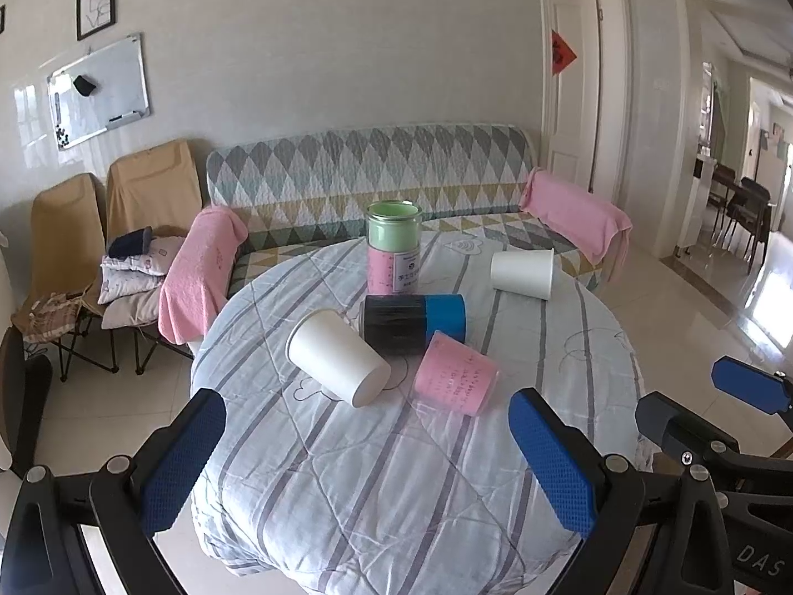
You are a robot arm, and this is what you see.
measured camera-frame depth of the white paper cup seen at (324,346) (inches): 12.3
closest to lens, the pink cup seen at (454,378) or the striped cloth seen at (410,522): striped cloth
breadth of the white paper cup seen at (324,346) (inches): 2.3
